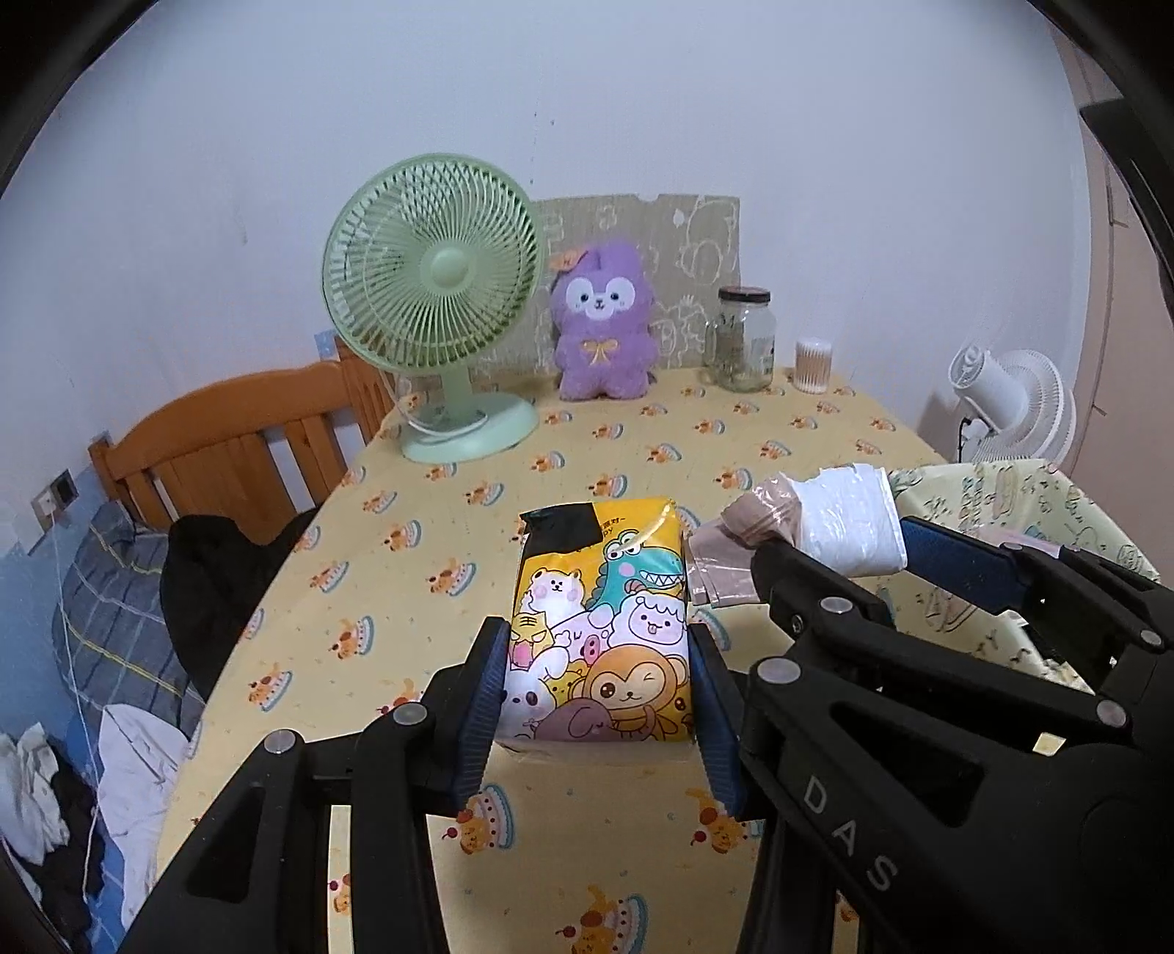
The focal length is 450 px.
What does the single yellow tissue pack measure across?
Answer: Approx. 4.6 cm
